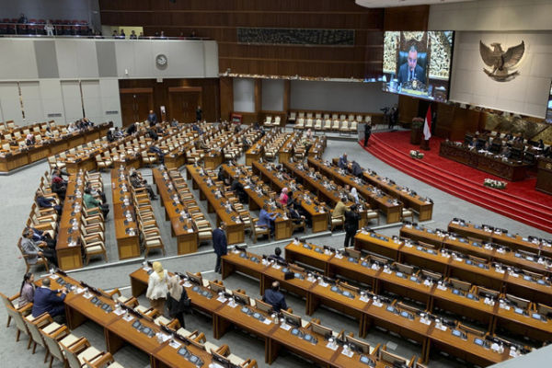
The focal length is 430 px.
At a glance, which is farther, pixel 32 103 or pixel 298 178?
pixel 32 103

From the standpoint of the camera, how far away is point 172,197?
13133 millimetres

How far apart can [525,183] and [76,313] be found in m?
15.2

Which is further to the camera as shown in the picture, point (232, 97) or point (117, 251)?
point (232, 97)

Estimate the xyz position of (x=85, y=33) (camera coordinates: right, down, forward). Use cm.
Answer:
(-1091, -860, 2469)

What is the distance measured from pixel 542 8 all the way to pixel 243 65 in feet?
55.6

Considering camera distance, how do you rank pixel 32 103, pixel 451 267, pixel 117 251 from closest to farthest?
pixel 451 267 → pixel 117 251 → pixel 32 103

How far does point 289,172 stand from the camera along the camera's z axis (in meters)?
17.5

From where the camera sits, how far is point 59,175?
572 inches

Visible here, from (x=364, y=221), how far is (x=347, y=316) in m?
4.74

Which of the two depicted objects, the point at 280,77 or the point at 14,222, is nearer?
the point at 14,222

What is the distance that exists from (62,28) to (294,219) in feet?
65.7

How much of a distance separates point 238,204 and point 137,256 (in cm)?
389

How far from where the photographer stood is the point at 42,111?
2473cm

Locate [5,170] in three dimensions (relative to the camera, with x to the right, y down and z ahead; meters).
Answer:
(-10.52, -0.52, 16.77)

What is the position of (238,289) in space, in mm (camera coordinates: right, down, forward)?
(-768, 2171, 8898)

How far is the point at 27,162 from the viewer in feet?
58.7

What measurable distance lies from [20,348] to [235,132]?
706 inches

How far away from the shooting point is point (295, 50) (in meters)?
26.3

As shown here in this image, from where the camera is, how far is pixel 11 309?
7.11 meters

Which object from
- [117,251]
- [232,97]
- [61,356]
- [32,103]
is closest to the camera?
[61,356]

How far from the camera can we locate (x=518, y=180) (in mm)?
15930

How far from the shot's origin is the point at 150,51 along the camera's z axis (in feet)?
86.1
